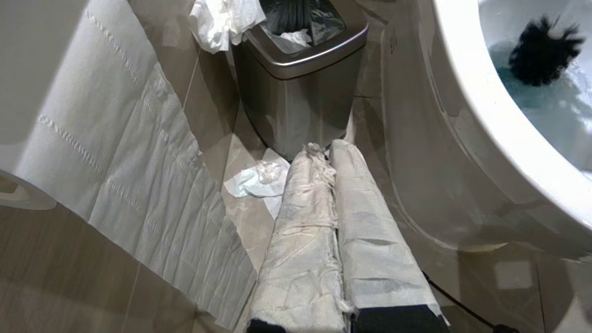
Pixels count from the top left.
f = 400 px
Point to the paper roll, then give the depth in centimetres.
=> x=21, y=75, 15 cm
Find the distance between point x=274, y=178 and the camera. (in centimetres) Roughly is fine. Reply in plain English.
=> That's 82 cm.
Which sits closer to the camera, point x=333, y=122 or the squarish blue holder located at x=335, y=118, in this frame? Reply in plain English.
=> The camera can't see the squarish blue holder from here.
